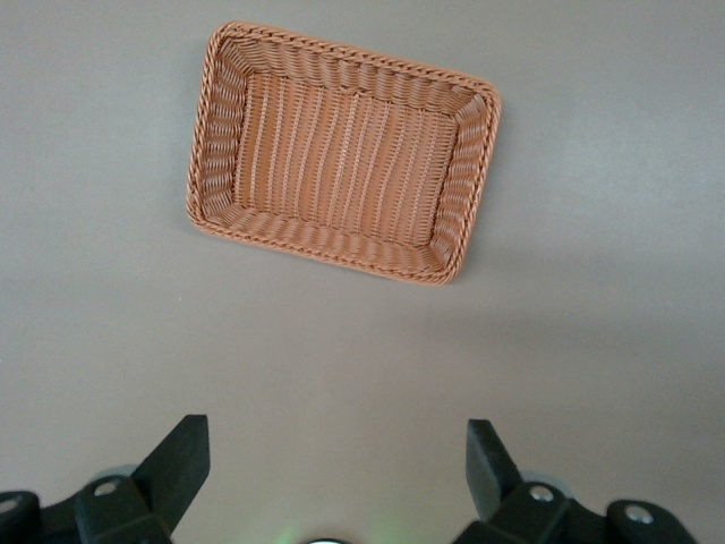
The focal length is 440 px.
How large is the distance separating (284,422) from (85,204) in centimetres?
41.6

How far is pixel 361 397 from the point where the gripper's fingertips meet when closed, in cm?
49.0

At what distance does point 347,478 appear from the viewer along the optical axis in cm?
66.7

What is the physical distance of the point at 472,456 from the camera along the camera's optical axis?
14.1 cm

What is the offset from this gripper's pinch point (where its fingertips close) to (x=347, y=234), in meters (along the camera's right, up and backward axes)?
(-0.015, 0.120, -0.426)

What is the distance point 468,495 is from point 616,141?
0.546 m

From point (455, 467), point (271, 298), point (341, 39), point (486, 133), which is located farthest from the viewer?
point (455, 467)

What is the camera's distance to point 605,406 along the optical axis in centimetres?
63.1

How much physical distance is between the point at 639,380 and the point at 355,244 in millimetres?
450

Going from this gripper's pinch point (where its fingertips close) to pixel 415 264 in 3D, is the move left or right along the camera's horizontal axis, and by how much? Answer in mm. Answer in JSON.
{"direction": "right", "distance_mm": 73}

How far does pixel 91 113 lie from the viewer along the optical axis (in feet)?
1.891

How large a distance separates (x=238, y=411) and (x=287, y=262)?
240mm

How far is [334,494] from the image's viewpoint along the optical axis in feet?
2.207

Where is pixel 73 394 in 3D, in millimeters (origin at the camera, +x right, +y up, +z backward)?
(-441, -178, -655)

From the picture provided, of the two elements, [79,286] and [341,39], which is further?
[79,286]

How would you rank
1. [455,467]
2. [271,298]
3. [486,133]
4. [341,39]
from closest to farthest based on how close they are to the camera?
[486,133] < [341,39] < [271,298] < [455,467]

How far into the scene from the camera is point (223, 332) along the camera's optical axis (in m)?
0.629

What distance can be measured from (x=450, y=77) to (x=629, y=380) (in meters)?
0.484

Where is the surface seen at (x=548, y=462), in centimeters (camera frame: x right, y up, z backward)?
(27.3, -27.8, -65.1)

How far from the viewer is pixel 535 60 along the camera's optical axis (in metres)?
0.546

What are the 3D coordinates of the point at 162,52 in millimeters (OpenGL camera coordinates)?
(-262, 288, -559)

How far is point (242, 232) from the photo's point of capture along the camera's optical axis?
54.0cm

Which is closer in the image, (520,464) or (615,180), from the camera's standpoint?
(615,180)

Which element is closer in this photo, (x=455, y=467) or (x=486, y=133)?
(x=486, y=133)

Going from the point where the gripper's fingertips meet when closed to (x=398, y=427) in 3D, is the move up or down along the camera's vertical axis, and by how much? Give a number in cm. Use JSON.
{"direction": "down", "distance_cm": 16.1}

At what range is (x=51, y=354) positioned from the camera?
64.4cm

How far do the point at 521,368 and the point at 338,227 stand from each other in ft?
1.076
